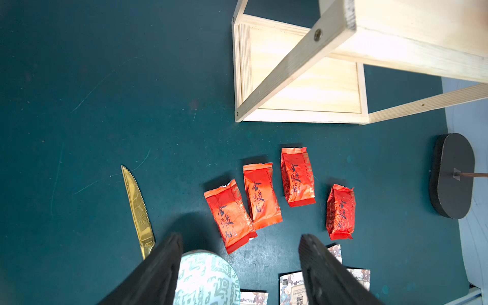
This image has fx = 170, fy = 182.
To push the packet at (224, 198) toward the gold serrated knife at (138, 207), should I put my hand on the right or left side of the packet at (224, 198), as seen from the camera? right
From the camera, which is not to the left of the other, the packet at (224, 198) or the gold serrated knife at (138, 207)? the packet
